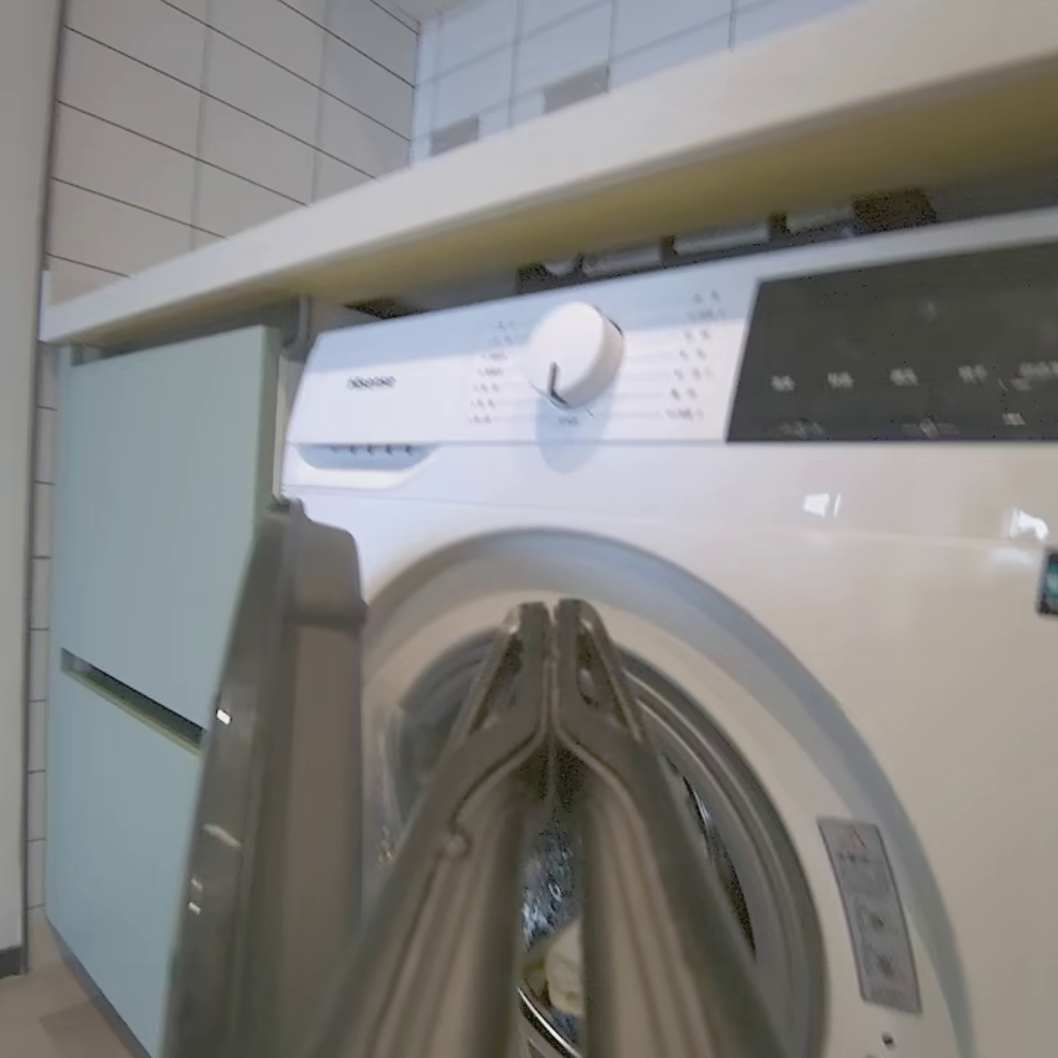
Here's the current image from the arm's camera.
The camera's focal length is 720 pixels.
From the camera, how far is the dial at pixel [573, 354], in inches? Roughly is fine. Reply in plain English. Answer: The camera sees the dial at pixel [573, 354] at a depth of 14in.
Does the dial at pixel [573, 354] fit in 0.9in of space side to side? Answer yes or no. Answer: no
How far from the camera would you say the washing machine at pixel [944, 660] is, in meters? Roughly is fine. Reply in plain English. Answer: The washing machine at pixel [944, 660] has a depth from the camera of 0.27m.
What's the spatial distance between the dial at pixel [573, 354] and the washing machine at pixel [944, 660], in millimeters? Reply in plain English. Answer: The vector from the dial at pixel [573, 354] to the washing machine at pixel [944, 660] has a length of 219mm.
